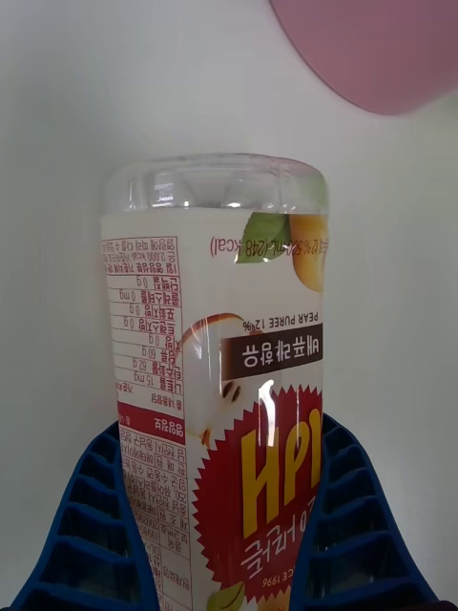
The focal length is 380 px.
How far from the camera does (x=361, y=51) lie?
163 mm

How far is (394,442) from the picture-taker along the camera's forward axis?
8.29 inches

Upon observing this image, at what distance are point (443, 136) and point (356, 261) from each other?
110mm

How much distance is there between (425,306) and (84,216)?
0.637ft

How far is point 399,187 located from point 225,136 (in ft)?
0.36

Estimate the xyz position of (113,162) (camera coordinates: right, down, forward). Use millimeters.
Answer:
(-44, -56, 145)

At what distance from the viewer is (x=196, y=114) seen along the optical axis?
0.524ft

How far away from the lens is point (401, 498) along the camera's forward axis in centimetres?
21.3

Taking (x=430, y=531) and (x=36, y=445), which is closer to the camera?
(x=36, y=445)

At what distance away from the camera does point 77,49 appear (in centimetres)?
14.0

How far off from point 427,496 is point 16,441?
225 mm

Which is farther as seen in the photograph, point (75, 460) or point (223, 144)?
point (223, 144)

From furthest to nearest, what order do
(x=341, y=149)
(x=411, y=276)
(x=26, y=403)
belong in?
(x=411, y=276) > (x=341, y=149) > (x=26, y=403)

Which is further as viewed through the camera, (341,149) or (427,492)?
(427,492)

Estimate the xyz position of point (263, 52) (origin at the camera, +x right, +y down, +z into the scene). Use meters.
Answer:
(0.017, -0.119, 0.174)

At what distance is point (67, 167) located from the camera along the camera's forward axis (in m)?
0.14

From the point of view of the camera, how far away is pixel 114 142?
145mm

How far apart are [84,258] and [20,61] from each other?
0.235 feet

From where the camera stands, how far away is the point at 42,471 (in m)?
0.13

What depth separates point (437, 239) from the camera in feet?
0.75

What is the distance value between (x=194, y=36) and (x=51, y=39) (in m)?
0.06

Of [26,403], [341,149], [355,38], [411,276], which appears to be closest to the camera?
[26,403]

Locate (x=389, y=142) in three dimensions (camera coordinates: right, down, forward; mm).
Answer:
(92, -93, 211)
